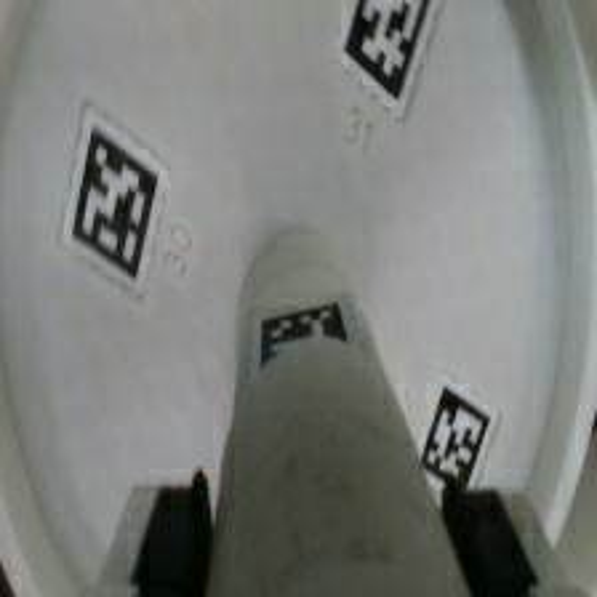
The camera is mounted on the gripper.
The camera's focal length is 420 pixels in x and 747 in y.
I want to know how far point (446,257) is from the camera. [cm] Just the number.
14.4
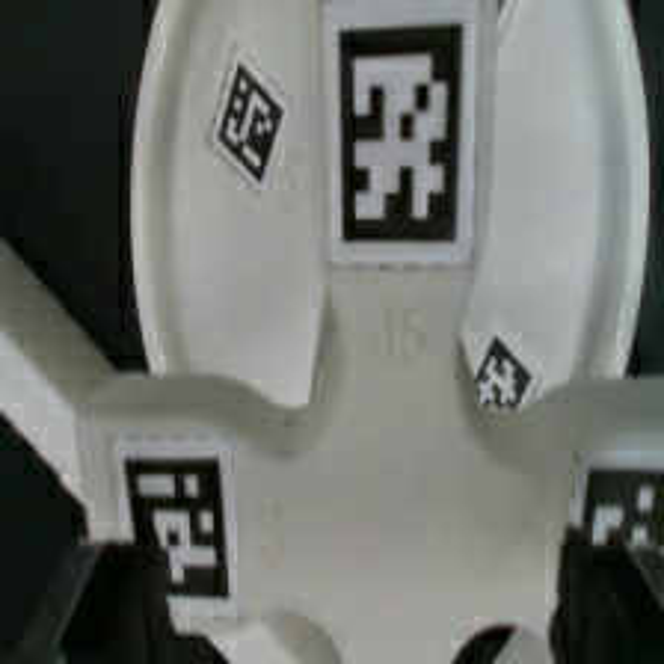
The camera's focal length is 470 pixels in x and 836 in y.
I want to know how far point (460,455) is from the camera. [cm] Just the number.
9.1
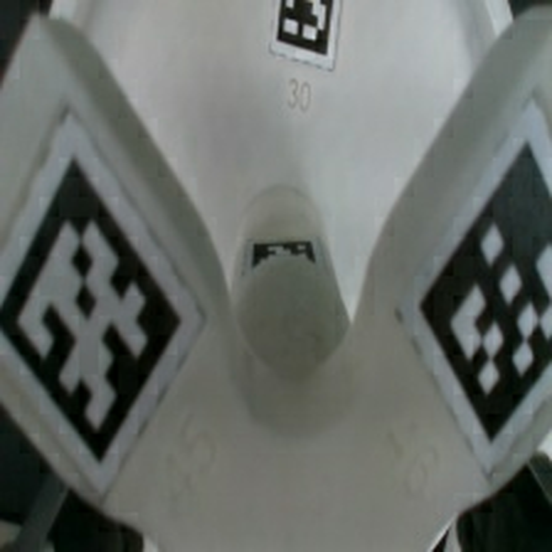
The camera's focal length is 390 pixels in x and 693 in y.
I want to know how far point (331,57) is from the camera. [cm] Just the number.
15.7
